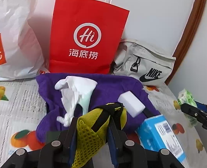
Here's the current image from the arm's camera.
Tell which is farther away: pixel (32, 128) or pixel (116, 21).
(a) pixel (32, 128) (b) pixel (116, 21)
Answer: (b)
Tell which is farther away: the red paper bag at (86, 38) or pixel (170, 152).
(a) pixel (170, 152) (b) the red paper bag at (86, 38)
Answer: (b)
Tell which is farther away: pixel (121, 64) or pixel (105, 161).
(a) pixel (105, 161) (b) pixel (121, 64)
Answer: (b)
